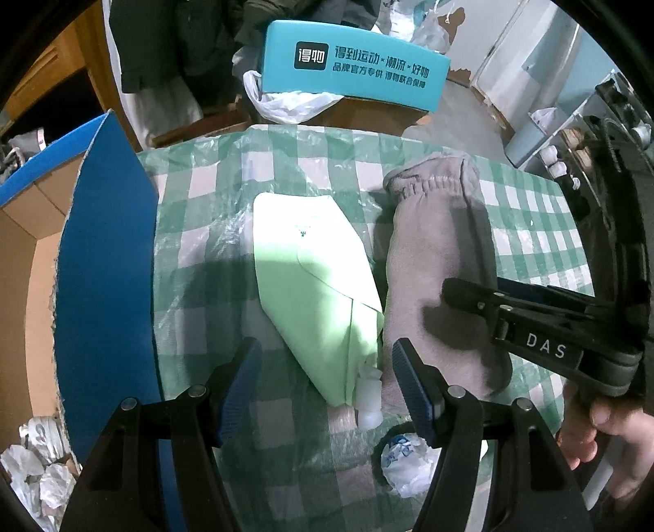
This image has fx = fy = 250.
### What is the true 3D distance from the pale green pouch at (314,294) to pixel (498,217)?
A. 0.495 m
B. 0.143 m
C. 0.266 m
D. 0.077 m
C. 0.266 m

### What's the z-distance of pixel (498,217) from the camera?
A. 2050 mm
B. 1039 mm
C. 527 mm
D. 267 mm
D. 267 mm

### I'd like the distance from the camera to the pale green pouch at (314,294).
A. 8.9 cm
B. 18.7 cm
B. 18.7 cm

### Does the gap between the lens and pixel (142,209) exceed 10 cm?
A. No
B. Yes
B. Yes

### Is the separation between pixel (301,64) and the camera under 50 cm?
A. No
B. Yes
B. Yes

